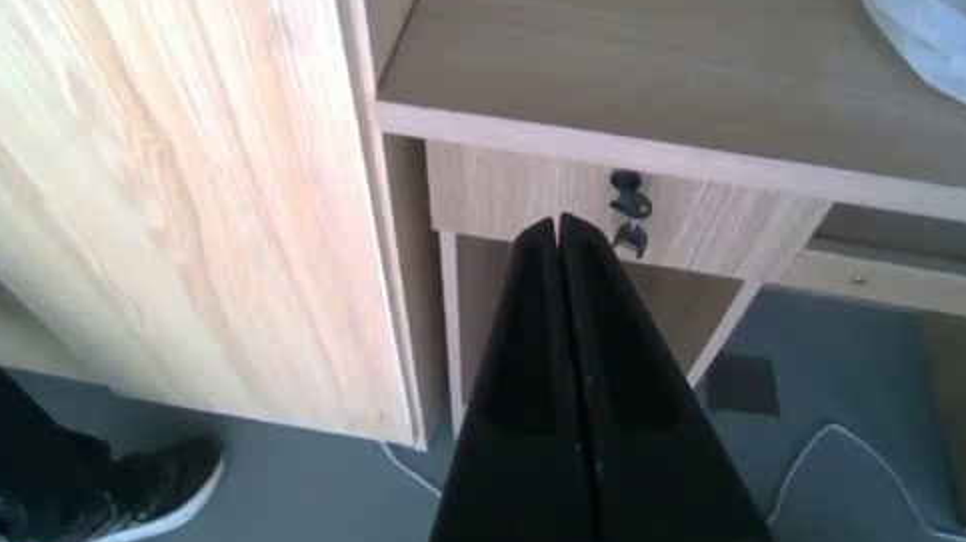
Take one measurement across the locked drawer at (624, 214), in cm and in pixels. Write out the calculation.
Actual size ≈ 27.3 cm
Opposite edges: (430, 185), (804, 242)
Size in the image = √((804 - 430)² + (242 - 185)²) = 378 px
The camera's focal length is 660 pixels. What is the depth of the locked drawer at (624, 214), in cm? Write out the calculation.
Depth = focal length × actual size / size in the image = 660 × 27.3 / 378 = 47.7 cm
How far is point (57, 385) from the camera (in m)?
1.01
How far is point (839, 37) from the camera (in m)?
0.47
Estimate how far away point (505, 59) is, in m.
0.43
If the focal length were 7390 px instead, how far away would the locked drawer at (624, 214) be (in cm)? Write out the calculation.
Depth = focal length × actual size / size in the image = 7390 × 27.3 / 378 = 533.7 cm
